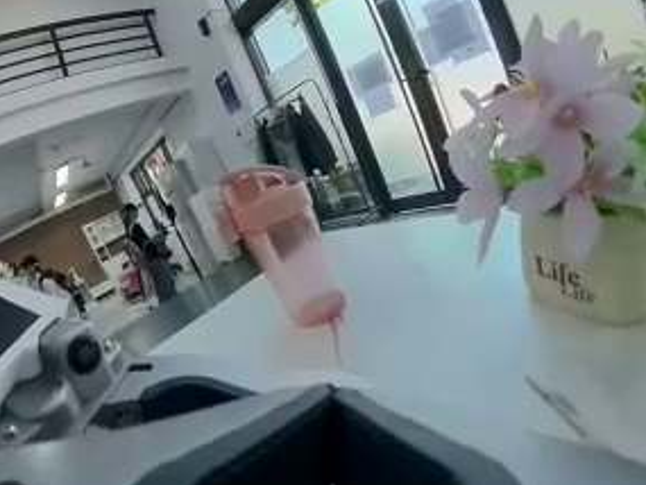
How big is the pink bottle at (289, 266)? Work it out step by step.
Actual size ~ 16.6 cm
Edges: (256, 169), (309, 324)
Size in pixels = sqrt((309 - 256)**2 + (324 - 169)**2) = 164 px
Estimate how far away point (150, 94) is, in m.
3.55
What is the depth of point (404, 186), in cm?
310.2
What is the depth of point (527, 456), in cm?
13.8
